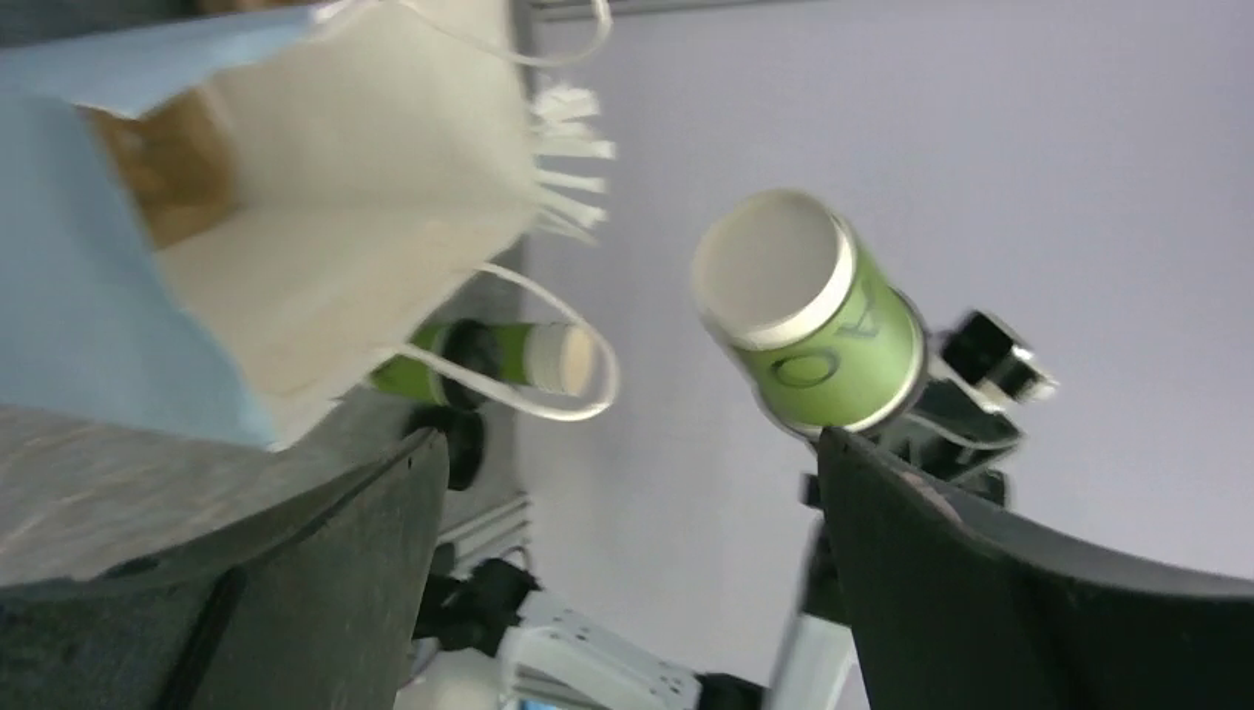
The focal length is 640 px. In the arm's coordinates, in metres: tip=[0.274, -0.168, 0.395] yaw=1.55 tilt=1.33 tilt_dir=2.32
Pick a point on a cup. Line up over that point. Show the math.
Cup: at (808, 317)
Spot straight below the gripper: (175, 399)
Offset right in the picture ≈ 0.100 m
Offset up in the picture ≈ 0.021 m
Picture right, in the arm's axes = (cos(yaw), sin(yaw)) = (cos(1.55), sin(1.55)) = (0.021, 1.000)
Picture up, in the arm's axes = (-sin(yaw), cos(yaw)) = (-1.000, 0.021)
Move = offset right × picture right + offset up × picture up = 0.100 × (0.021, 1.000) + 0.021 × (-1.000, 0.021) = (-0.019, 0.100) m
Target = tip + move = (0.274, -0.168) + (-0.019, 0.100) = (0.255, -0.068) m
Length of the move = √((-0.019)² + 0.100²) = 0.102 m
Lined up before moving (within 0.02 m)? 0.102 ≥ 0.02, so no
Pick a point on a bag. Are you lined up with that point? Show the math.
Bag: at (232, 262)
Spot straight below the gripper: (175, 399)
Offset right in the picture ≈ 0.133 m
Offset up in the picture ≈ 0.045 m
Picture right, in the arm's axes = (cos(yaw), sin(yaw)) = (cos(1.55), sin(1.55)) = (0.021, 1.000)
Picture up, in the arm's axes = (-sin(yaw), cos(yaw)) = (-1.000, 0.021)
Move = offset right × picture right + offset up × picture up = 0.133 × (0.021, 1.000) + 0.045 × (-1.000, 0.021) = (-0.042, 0.134) m
Target = tip + move = (0.274, -0.168) + (-0.042, 0.134) = (0.232, -0.034) m
Length of the move = √((-0.042)² + 0.134²) = 0.140 m
Lined up (within 0.02 m)? 0.140 ≥ 0.02, so no
